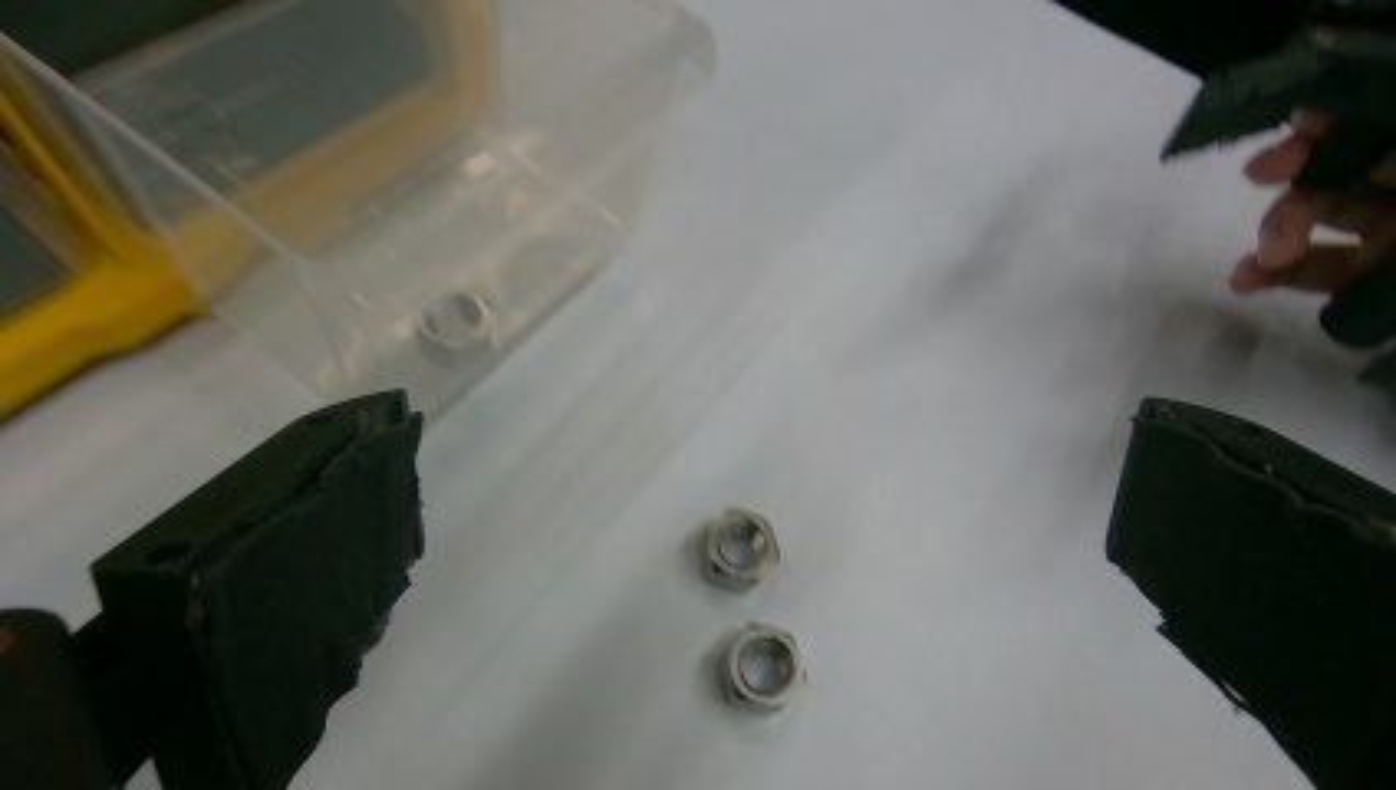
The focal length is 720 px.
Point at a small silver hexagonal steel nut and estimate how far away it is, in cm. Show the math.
Location: (739, 541)
Endpoints: (728, 588), (752, 516)
Apparent span = sqrt((752 - 728)**2 + (588 - 516)**2) = 76 px
Actual span ~ 2.2 cm
Distance = focal length * actual span / apparent span = 720 * 2.2 / 76 = 20.8 cm
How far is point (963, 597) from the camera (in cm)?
22.3
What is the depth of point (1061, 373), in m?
0.275
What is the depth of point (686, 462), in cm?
23.0
